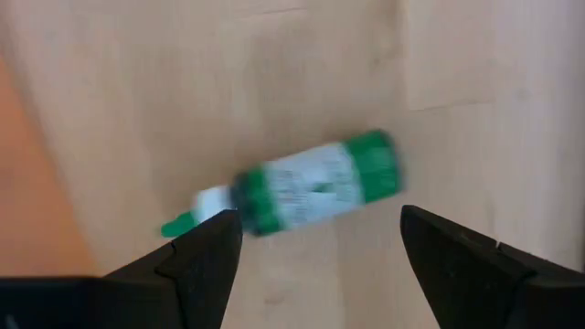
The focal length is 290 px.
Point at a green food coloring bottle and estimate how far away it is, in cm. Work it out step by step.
Location: (302, 190)
Endpoints: (269, 161), (289, 229)
Span in the image = √((289 - 269)² + (229 - 161)²) = 71 px
True span ≈ 3.2 cm
Depth = focal length · true span / span in the image = 290 · 3.2 / 71 = 13.1 cm
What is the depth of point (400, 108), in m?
0.155
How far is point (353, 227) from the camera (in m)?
0.169
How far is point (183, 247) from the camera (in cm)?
7.0
